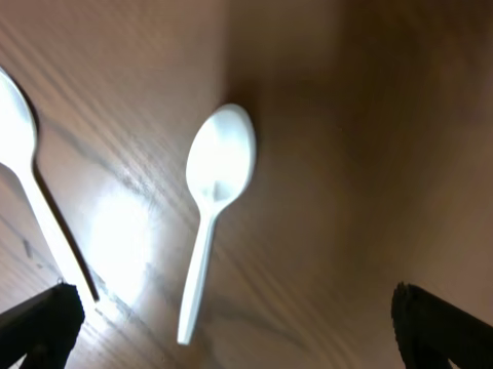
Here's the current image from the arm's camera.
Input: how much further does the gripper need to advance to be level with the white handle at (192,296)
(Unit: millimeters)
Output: Roughly 98 millimeters ahead of the tips.
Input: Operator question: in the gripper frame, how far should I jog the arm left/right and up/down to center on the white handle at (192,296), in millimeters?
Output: Move the gripper 26 millimeters left and 95 millimeters down.
